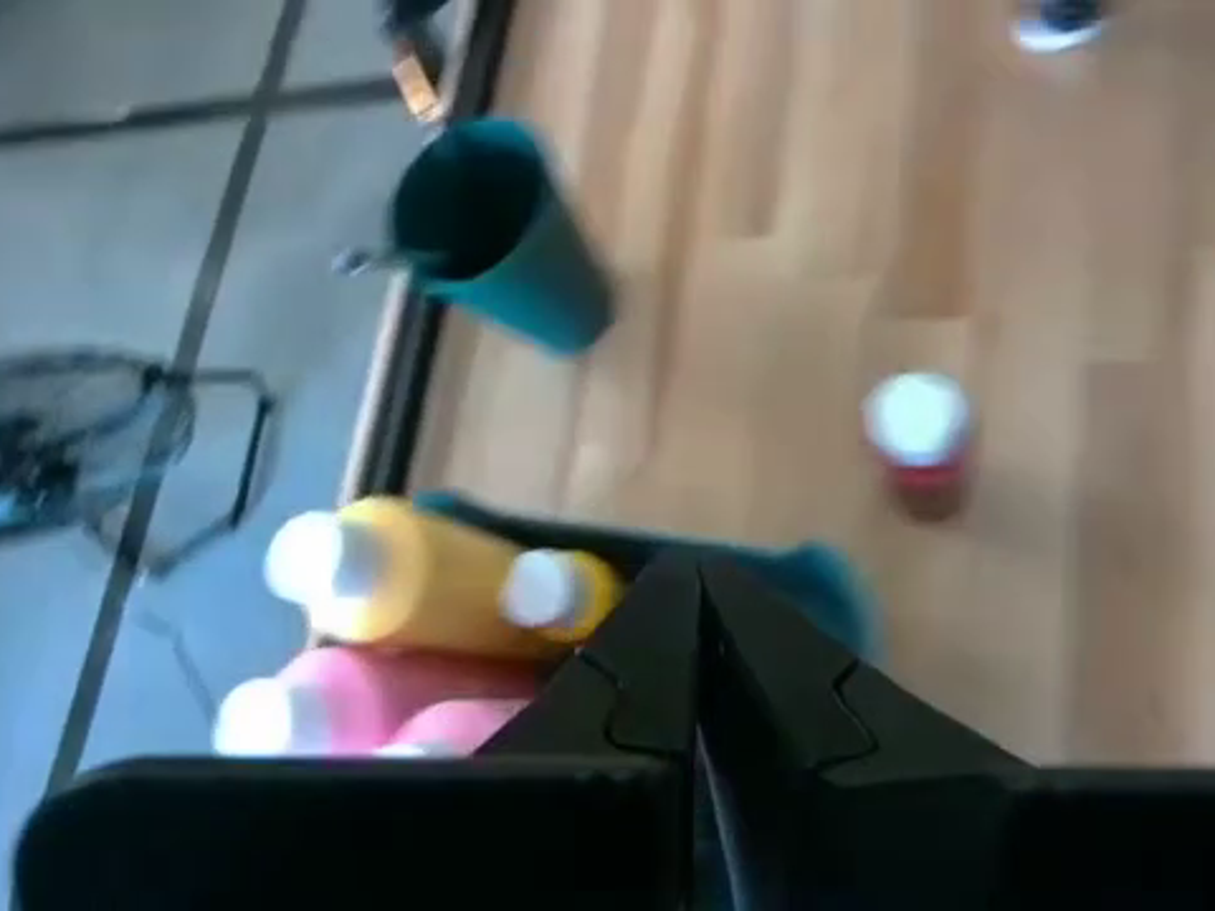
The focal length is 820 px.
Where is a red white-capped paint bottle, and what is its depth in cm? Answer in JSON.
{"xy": [915, 408], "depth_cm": 26.0}
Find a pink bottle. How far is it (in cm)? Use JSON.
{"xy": [325, 709], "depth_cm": 25.3}
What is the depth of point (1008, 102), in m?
0.381
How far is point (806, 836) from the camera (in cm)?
6.1
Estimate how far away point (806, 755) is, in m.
0.061
